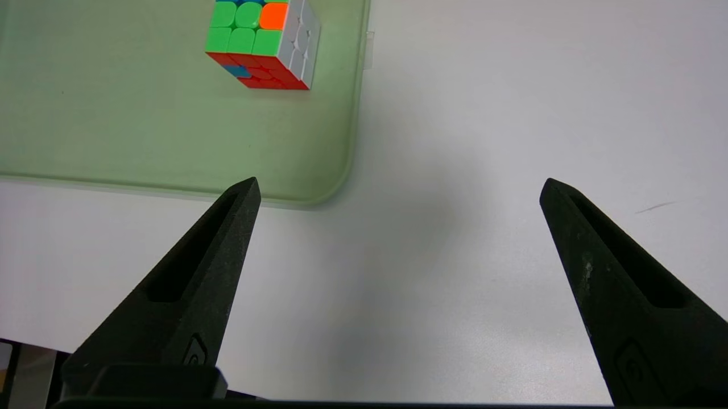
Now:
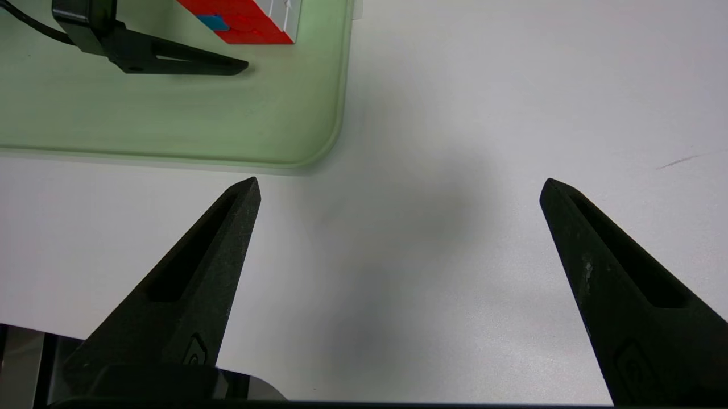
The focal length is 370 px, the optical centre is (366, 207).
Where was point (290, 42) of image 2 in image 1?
[306, 88]
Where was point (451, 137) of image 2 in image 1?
[451, 179]
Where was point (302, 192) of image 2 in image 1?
[314, 225]
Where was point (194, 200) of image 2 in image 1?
hidden
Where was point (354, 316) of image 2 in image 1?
[360, 342]
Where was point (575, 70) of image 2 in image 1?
[564, 122]
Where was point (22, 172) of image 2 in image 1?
[50, 199]
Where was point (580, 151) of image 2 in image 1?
hidden
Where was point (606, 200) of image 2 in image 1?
hidden
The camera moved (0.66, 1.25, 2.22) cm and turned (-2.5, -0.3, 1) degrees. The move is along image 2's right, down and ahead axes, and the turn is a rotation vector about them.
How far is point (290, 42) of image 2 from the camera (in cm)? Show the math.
In image 1: (306, 88)
Lens distortion: small
With the camera's turn undone = (306, 88) rotated by (2.5, 0.3, -1) degrees = (305, 71)
Disparity in y = 71 - 42 = 29 px
Pixels from centre = 71 - 207 = -136 px
Depth = (focal length * move down - pixels from centre * move ahead) / disparity = (370 * 1.25 - (-136) * 2.22) / 29 = (462.5 - (-301.92)) / 29 = 764.42 / 29 = 26.4 cm
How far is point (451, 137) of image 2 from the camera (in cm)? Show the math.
In image 1: (451, 179)
Lens distortion: small
With the camera's turn undone = (451, 179) rotated by (2.5, 0.3, -1) degrees = (453, 161)
Disparity in y = 161 - 137 = 24 px
Pixels from centre = 161 - 207 = -46 px
Depth = (focal length * move down - pixels from centre * move ahead) / disparity = (370 * 1.25 - (-46) * 2.22) / 24 = (462.5 - (-102.12)) / 24 = 564.62 / 24 = 23.5 cm
